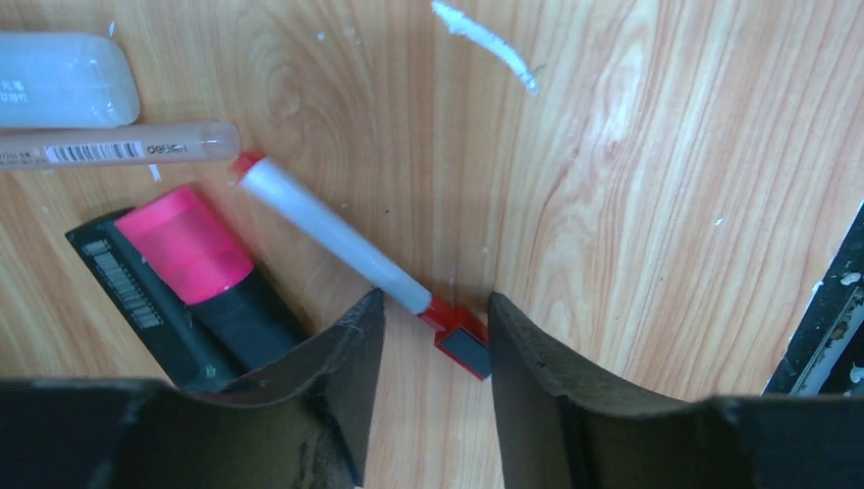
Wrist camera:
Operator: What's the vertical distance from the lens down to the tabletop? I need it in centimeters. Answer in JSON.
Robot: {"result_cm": 12.4}
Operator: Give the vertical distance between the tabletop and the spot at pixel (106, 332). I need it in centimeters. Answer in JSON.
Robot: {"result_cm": 0.0}
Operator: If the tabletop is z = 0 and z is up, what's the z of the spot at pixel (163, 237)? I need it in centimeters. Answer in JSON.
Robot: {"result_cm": 1.6}
